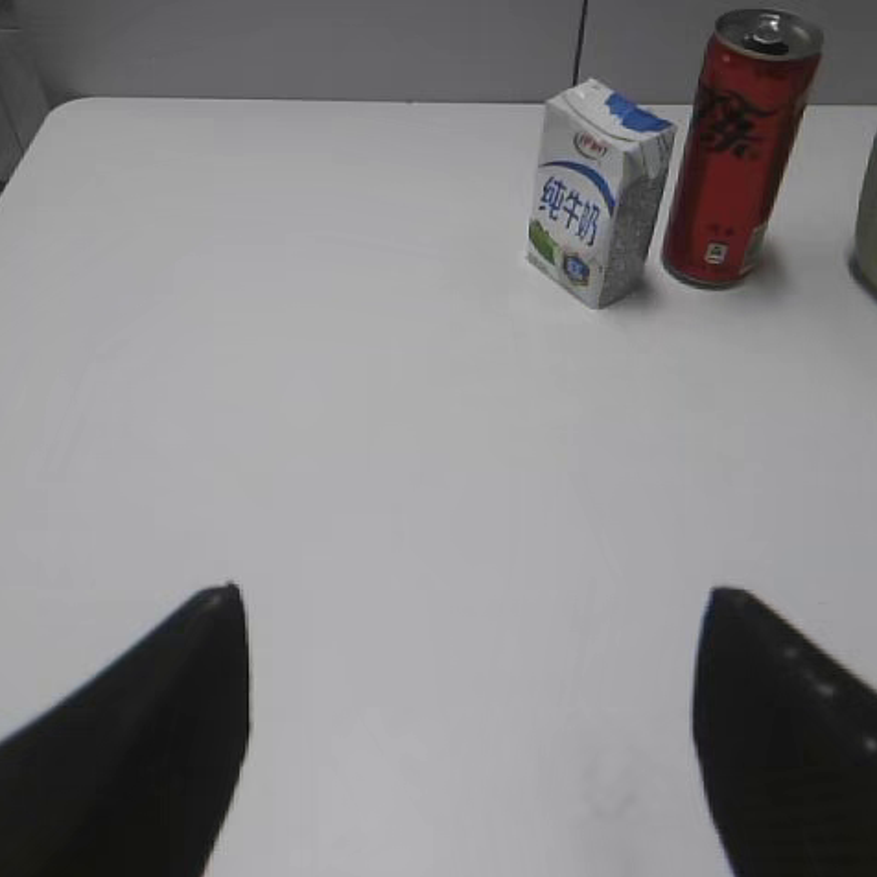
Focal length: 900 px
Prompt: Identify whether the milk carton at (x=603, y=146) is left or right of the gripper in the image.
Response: right

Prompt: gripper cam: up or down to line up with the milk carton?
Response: up

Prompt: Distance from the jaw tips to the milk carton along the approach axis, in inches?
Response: about 14.2 in

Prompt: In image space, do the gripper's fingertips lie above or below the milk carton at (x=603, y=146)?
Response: below

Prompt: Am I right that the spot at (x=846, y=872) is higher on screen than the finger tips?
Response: no

